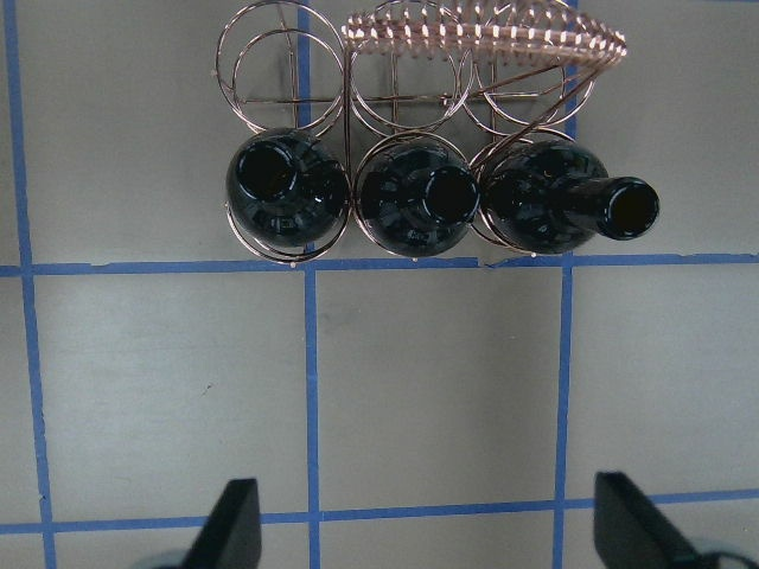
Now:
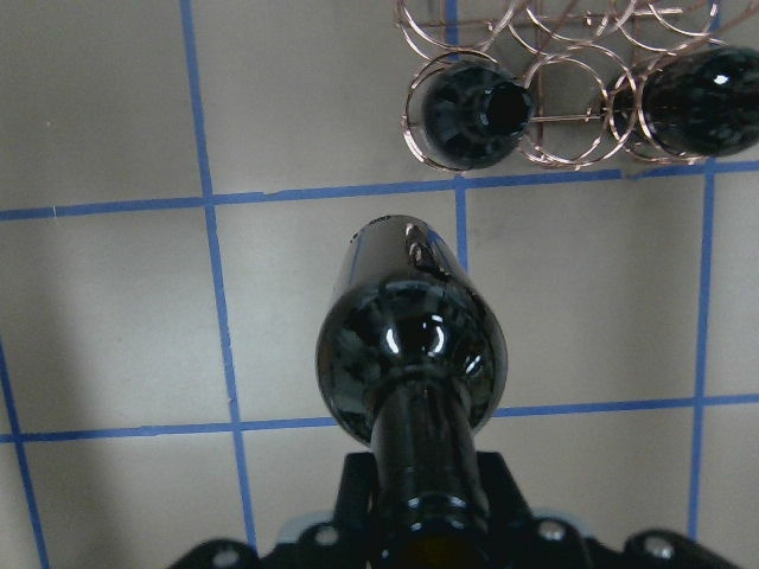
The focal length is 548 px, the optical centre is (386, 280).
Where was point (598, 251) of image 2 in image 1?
[455, 342]
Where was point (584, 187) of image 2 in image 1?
[440, 274]
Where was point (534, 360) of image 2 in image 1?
[388, 457]
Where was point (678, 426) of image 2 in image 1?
[539, 531]
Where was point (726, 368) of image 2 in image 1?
[588, 468]
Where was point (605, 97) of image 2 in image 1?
hidden
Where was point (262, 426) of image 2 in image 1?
[79, 527]
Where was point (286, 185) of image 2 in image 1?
[117, 257]
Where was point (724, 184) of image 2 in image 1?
[581, 278]
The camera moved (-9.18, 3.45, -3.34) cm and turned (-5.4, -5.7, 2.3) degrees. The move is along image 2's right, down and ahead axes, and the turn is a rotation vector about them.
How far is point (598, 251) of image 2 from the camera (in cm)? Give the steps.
Same point in image 1: (455, 342)
Lens distortion: small
With the camera's turn undone = (455, 342) rotated by (5.4, 5.7, -2.3) degrees = (512, 287)
Disparity in x = 512 - 598 = -86 px
Pixels from centre = 512 - 386 = 126 px
Depth = (focal length × move right - pixels from centre × move ahead) / disparity = (548 × (-9.18) - 126 × (-3.34)) / (-86) = (-5030.64 - (-420.84)) / (-86) = -4609.8 / (-86) = 53.6 cm
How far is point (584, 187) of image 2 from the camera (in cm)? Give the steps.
Same point in image 1: (440, 274)
Lens distortion: small
With the camera's turn undone = (440, 274) rotated by (5.4, 5.7, -2.3) degrees = (495, 218)
Disparity in x = 495 - 584 = -89 px
Pixels from centre = 495 - 386 = 109 px
Depth = (focal length × move right - pixels from centre × move ahead) / disparity = (548 × (-9.18) - 109 × (-3.34)) / (-89) = (-5030.64 - (-364.06)) / (-89) = -4666.58 / (-89) = 52.4 cm
